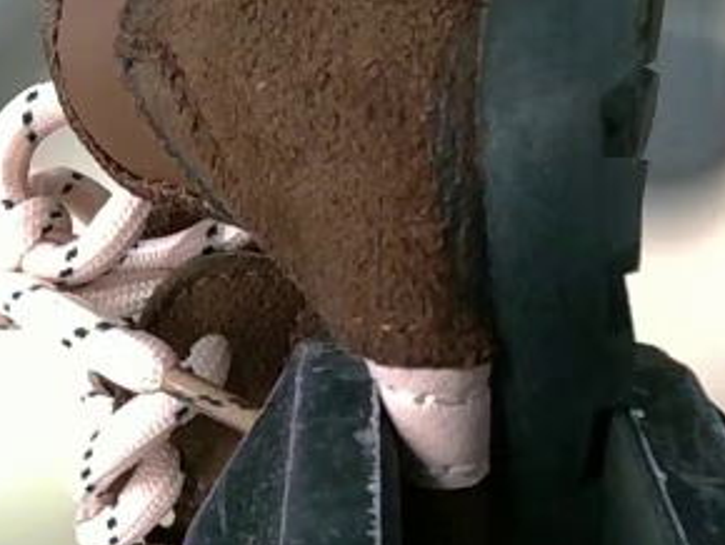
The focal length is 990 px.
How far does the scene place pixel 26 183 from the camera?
0.132m

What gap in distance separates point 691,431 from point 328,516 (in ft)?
0.095

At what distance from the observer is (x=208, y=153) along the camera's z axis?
3.47 inches

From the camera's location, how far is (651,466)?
7.1 centimetres

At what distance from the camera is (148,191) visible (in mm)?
117

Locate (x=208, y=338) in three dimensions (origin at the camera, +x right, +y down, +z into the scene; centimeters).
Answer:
(-1.9, 0.8, 12.7)

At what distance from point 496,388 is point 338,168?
21mm

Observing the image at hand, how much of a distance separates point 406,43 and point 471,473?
0.113ft

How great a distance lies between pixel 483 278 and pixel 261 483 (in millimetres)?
23

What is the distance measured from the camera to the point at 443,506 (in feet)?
0.258

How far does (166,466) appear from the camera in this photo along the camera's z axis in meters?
0.127

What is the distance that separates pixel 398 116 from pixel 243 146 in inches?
0.58

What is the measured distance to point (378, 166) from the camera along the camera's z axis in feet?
0.251

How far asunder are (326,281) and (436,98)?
17 millimetres

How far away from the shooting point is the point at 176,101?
9.1 centimetres

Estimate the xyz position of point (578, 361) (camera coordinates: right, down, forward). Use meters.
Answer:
(0.017, 0.007, 0.075)

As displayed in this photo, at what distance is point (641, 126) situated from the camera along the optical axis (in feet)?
0.254

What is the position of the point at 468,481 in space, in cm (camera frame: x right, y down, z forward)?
(0.9, 1.7, 7.8)
